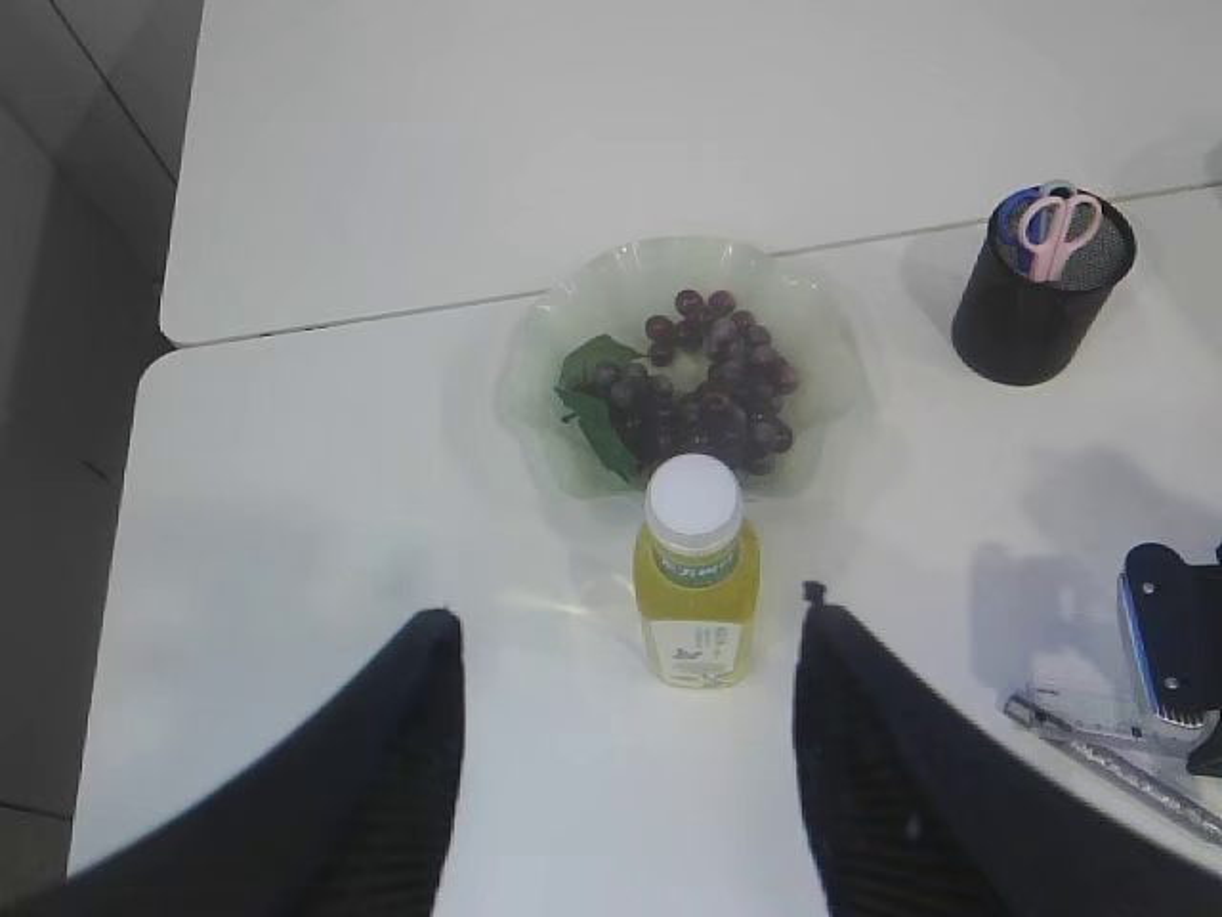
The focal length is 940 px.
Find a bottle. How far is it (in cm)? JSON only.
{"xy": [697, 549], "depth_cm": 39.0}
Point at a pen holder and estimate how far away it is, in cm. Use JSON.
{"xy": [1020, 329], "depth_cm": 58.5}
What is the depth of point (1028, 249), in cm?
57.2
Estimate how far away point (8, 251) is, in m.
1.11
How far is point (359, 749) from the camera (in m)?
0.08
